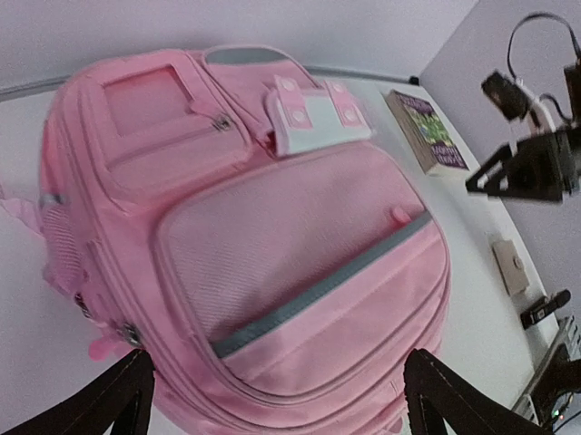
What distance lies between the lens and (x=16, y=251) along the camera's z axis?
0.765 ft

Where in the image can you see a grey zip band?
(318, 285)

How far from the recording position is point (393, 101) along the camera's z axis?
56.3 centimetres

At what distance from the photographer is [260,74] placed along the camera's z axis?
0.252m

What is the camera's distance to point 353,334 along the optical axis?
17.1cm

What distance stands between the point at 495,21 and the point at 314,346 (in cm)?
79.7

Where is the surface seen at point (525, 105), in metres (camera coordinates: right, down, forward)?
(0.259, -0.114, 0.246)

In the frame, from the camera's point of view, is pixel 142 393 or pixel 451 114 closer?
pixel 142 393

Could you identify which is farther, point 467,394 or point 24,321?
point 24,321

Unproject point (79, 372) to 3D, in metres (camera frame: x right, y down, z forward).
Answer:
(-0.183, 0.145, 0.210)

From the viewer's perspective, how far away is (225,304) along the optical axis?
0.153 m

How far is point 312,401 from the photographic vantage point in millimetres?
150

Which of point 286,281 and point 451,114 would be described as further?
point 451,114

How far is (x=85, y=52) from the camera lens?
0.373 meters

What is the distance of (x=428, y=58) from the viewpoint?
0.703m

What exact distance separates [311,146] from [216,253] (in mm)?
115

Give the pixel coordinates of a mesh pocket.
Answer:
(59, 236)

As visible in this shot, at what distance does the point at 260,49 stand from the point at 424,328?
1.003ft

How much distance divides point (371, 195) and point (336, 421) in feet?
0.537
